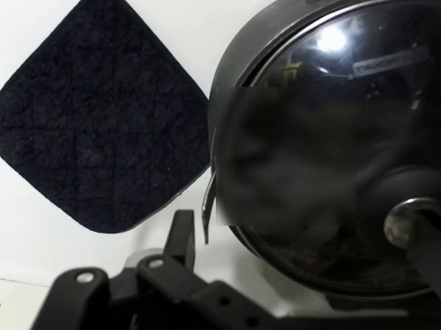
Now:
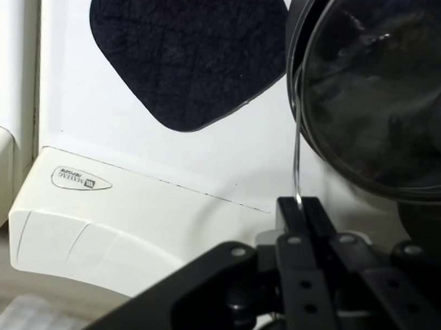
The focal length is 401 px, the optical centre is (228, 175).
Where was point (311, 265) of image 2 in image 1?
on the gripper
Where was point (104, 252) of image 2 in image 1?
out of view
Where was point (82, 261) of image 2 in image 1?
out of view
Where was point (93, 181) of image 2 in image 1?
out of view
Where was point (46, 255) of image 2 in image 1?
out of view
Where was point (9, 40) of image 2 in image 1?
out of view
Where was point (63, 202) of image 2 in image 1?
out of view
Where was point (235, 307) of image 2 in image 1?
on the gripper
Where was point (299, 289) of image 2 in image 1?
on the gripper
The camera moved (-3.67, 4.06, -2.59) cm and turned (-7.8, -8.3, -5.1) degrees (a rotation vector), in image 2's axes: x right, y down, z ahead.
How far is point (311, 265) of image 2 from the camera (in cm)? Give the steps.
Match in image 1: it moves with the camera, so can't triangulate
Depth by eye ≈ 10.8 cm
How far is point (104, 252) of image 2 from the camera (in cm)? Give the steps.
Match in image 1: out of view, so can't triangulate
Depth by eye ≈ 45.0 cm
